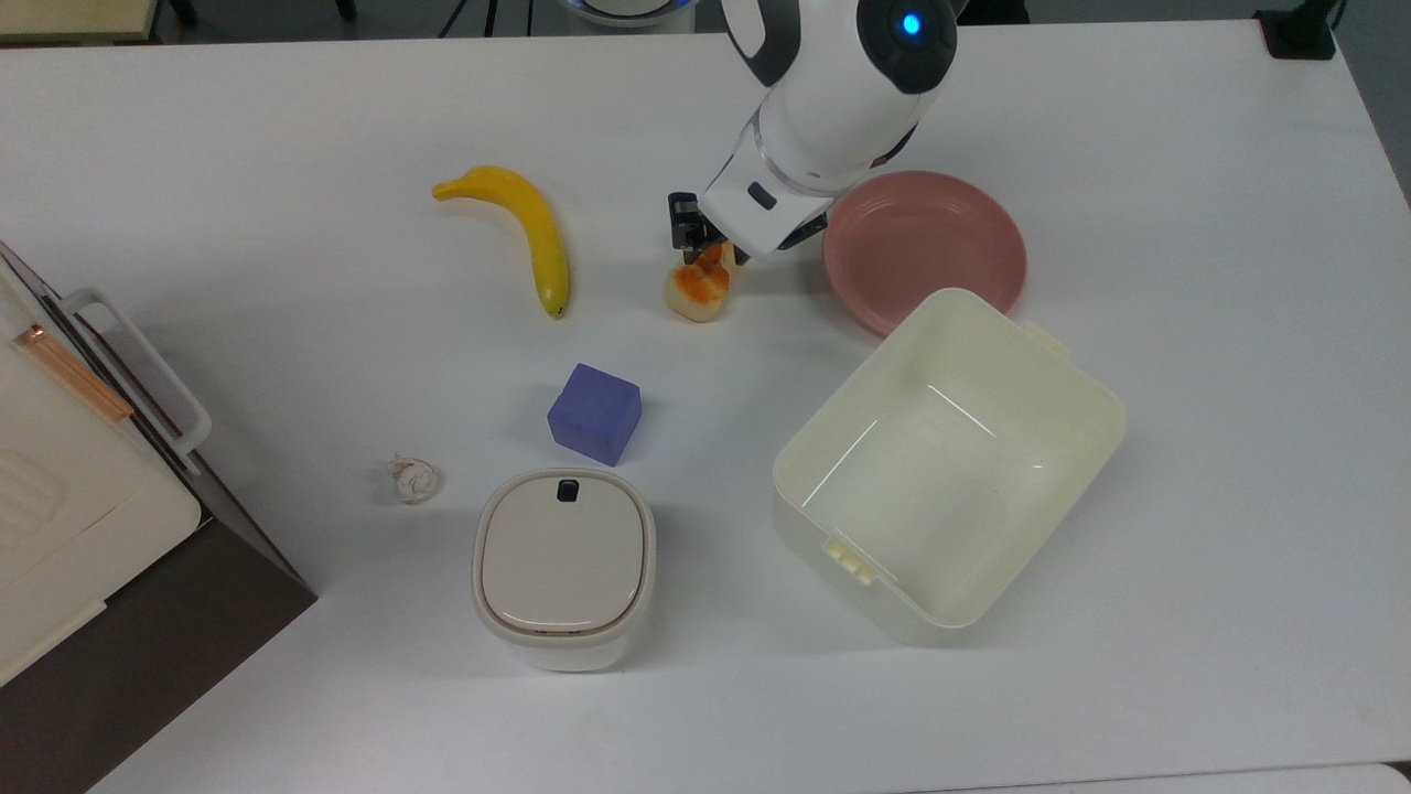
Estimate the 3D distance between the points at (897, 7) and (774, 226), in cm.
16.9
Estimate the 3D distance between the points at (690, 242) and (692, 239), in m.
0.004
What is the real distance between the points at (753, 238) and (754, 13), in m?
0.146
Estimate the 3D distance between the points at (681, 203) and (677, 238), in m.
0.042
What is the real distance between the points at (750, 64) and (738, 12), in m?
0.033
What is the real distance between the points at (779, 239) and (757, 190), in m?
0.037
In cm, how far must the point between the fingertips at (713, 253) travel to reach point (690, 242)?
5.6
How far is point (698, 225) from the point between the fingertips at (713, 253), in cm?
5.8
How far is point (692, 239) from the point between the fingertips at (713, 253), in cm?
5.9
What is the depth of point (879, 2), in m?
0.562
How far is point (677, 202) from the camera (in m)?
0.787
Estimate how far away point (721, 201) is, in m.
0.677
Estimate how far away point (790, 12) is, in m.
0.601
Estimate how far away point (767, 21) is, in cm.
60.7
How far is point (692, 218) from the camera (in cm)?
79.9
